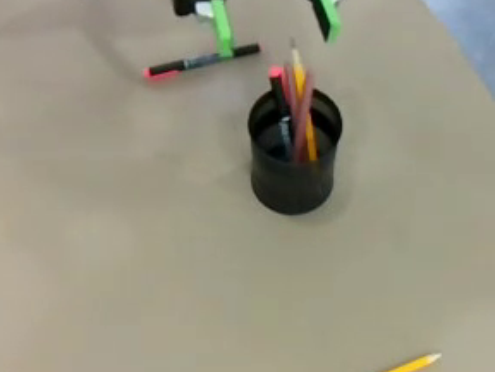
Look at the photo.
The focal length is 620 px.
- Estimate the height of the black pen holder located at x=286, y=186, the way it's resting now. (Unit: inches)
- About 3.6 inches.
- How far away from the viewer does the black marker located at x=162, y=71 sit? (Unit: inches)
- About 26.0 inches.
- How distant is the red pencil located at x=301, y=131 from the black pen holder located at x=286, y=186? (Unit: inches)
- About 2.0 inches.
